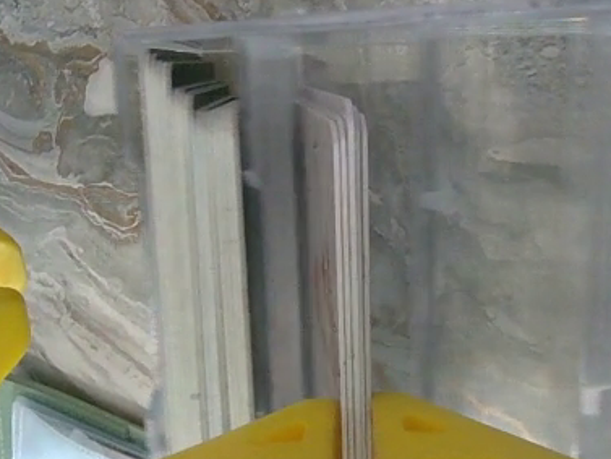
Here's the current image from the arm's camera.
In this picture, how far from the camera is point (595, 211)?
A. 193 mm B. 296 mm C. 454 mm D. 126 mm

D

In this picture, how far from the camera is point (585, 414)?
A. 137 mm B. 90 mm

A

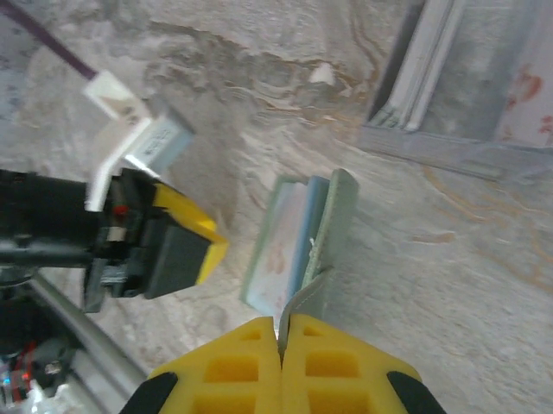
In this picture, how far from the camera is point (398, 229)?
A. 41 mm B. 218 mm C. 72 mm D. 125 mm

B

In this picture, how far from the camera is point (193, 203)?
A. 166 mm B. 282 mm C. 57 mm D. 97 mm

B

